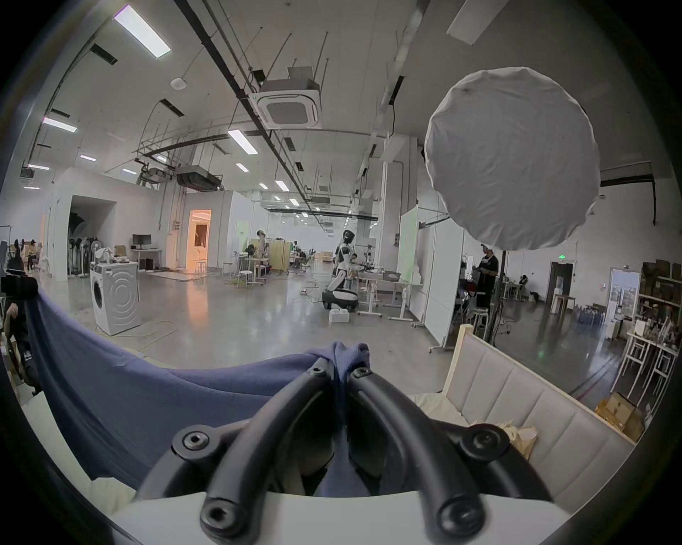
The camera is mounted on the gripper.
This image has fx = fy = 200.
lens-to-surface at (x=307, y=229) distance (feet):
22.5
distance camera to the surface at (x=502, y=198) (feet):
2.1
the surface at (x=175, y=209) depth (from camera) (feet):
17.5
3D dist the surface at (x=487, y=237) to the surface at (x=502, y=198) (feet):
0.7
